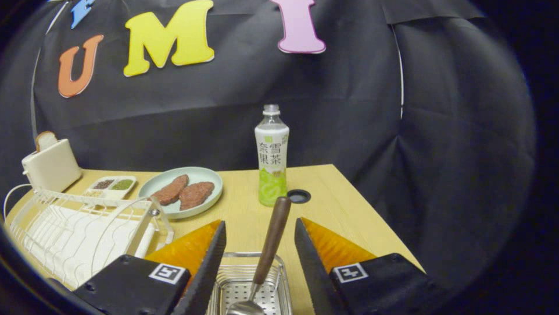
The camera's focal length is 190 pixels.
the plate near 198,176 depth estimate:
47 centimeters
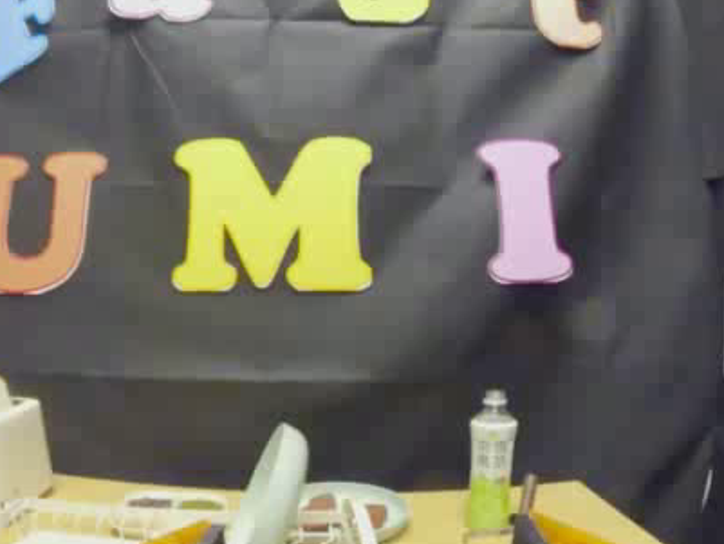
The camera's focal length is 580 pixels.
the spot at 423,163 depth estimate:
104 centimeters
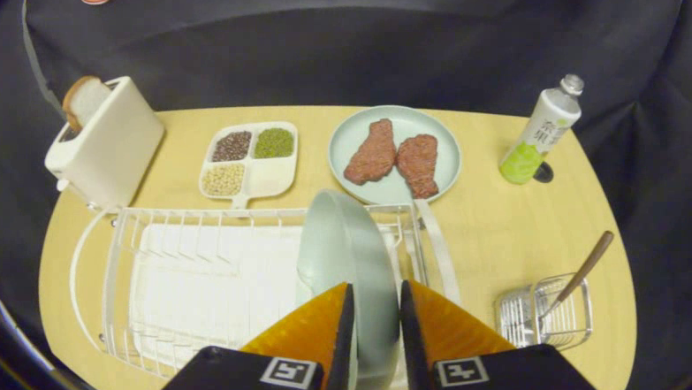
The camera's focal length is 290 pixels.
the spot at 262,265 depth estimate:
36 centimeters
